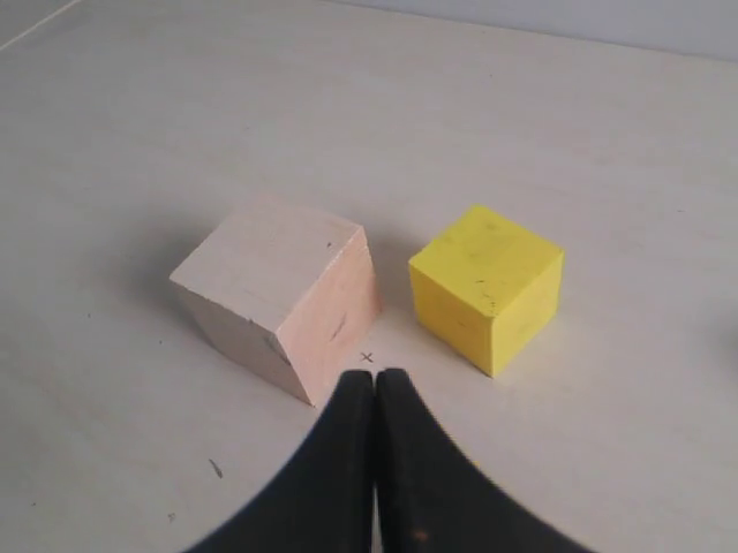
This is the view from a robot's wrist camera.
lens-to-large pale cube seen at (x=278, y=294) distance (mm)	293
the yellow cube seen at (x=487, y=282) breadth (mm)	84
the yellow cube seen at (x=487, y=282) range from camera (mm)	301
